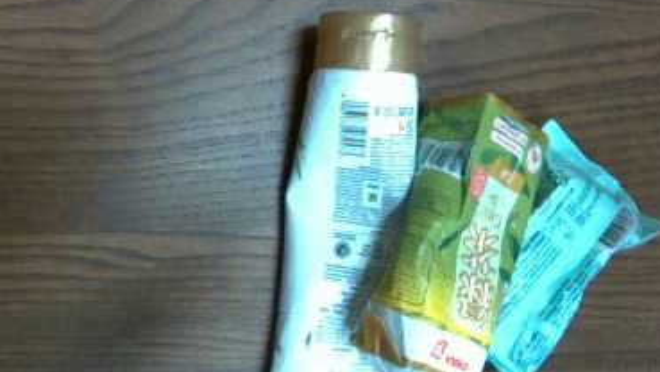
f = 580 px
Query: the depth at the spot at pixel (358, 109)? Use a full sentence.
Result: From the viewpoint of this photo, the spot at pixel (358, 109) is 263 mm away.
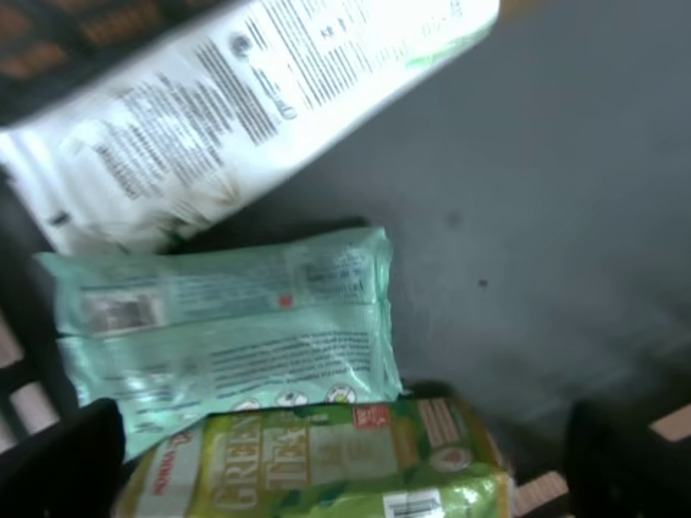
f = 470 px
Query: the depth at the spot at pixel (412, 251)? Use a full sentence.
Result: From the viewpoint of this photo, the spot at pixel (412, 251) is 206 mm away.
